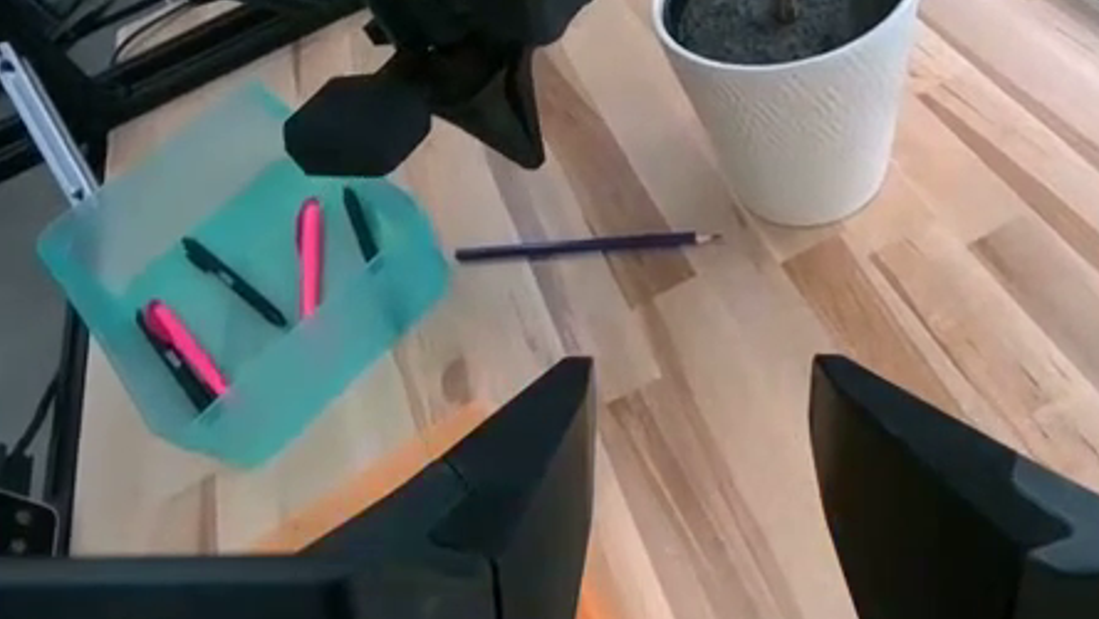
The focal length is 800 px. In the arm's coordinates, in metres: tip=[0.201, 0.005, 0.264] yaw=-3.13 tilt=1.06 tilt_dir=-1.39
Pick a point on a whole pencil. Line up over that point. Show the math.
Whole pencil: at (582, 248)
Where the gripper would land: below the image
Error right in the image ≈ -0.127 m
Error up in the image ≈ 0.265 m
Image right, in the arm's axes = (cos(yaw), sin(yaw)) = (cos(-3.13), sin(-3.13)) = (-1.000, -0.012)
Image up, in the arm's axes = (-sin(yaw), cos(yaw)) = (0.012, -1.000)
Move = error right · image right + error up · image up = -0.127 · (-1.000, -0.012) + 0.265 · (0.012, -1.000) = (0.130, -0.263) m
Goal = tip + move = (0.201, 0.005) + (0.130, -0.263) = (0.331, -0.258) m
Length of the move = √(0.130² + (-0.263)²) = 0.293 m
Lined up to begin with (within 0.02 m)? 0.293 ≥ 0.02, so no
